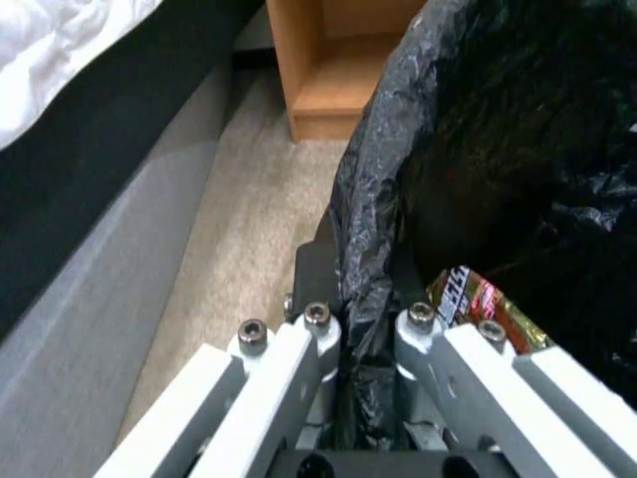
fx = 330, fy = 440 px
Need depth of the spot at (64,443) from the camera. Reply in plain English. 36.1 centimetres, roughly.
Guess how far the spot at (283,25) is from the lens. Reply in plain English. The depth is 65.5 centimetres.
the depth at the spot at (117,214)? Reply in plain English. The depth is 44.5 centimetres.
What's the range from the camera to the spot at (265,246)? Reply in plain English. Maybe 59.9 centimetres.
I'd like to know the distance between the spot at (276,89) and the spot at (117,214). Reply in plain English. I get 60.3 centimetres.
